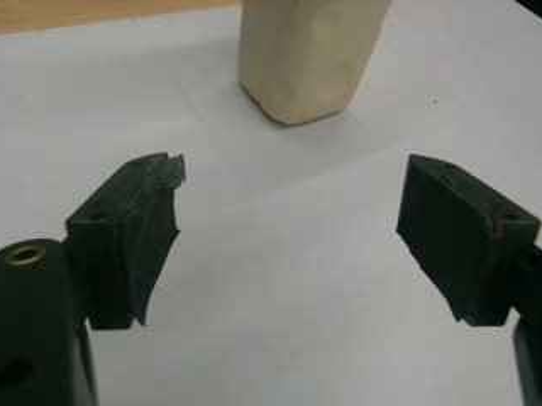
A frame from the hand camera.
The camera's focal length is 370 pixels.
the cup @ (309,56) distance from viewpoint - 236mm.
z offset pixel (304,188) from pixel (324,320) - 55mm.
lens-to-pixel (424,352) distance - 204mm.
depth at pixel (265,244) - 228mm.
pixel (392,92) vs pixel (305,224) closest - Pixel (305,224).
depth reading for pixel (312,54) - 236mm.
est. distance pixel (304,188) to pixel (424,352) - 125mm.
